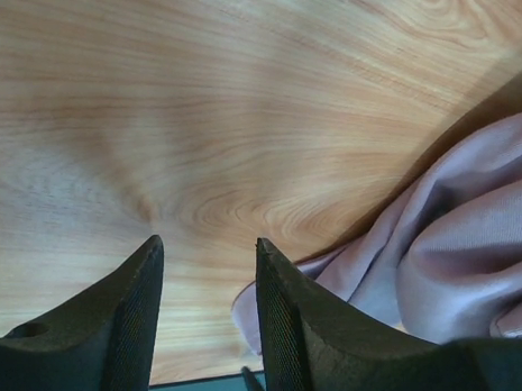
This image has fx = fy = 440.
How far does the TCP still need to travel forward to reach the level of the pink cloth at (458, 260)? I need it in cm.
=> Something like 0.5 cm.
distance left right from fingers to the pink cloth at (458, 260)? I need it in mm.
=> Something like 95 mm to the right.
